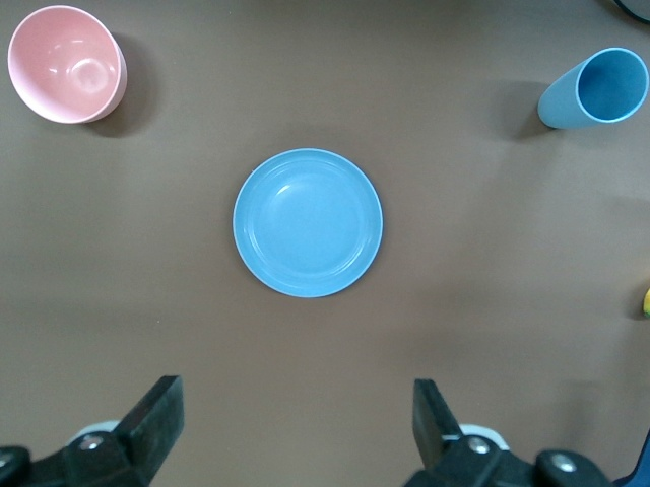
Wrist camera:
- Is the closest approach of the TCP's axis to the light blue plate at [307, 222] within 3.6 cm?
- No
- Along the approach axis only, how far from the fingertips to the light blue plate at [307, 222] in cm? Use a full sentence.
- Only counting the approach direction, the light blue plate at [307, 222] is forward of the fingertip plane by 38.9 cm.
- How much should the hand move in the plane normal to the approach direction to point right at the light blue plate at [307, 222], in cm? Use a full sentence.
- In the gripper's frame, pointing the fingers straight at the light blue plate at [307, 222] calls for a shift of 1.4 cm left and 4.6 cm up.
